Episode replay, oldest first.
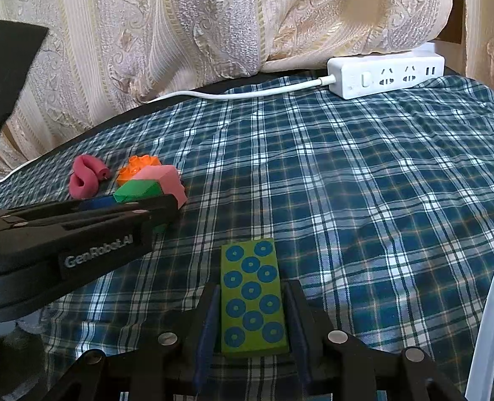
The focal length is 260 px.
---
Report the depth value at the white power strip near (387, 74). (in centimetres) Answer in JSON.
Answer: {"estimate_cm": 24.4}
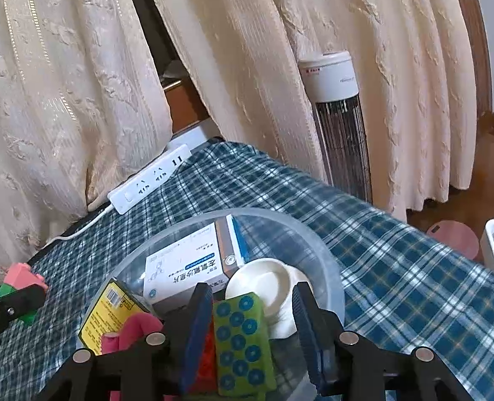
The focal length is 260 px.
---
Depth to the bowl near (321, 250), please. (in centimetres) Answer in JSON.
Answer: {"estimate_cm": 16.7}
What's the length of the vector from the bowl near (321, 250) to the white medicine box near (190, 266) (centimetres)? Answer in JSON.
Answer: {"estimate_cm": 10.8}
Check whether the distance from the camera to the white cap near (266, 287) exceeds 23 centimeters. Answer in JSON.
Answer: {"estimate": false}
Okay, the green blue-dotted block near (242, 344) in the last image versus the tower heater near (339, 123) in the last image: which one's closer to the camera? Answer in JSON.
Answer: {"estimate": "green blue-dotted block"}
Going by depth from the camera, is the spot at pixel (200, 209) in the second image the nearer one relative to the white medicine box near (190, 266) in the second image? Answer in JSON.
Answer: {"estimate": false}
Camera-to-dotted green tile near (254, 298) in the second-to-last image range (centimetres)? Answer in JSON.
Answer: {"estimate_cm": 10.9}
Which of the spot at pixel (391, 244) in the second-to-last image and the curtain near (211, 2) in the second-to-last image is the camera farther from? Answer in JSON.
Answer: {"estimate": "curtain near (211, 2) in the second-to-last image"}
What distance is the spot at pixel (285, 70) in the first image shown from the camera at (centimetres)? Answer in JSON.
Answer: {"estimate_cm": 31.0}
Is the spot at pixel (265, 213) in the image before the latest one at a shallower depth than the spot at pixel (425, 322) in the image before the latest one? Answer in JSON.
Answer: {"estimate": false}
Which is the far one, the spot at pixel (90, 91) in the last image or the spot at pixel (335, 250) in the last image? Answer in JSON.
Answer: {"estimate": "spot at pixel (90, 91) in the last image"}
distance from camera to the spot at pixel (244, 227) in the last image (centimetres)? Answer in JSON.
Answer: {"estimate_cm": 23.0}
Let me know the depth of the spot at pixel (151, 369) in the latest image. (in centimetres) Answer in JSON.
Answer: {"estimate_cm": 5.8}
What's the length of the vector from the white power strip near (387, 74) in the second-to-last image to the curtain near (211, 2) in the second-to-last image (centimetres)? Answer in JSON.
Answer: {"estimate_cm": 21.4}
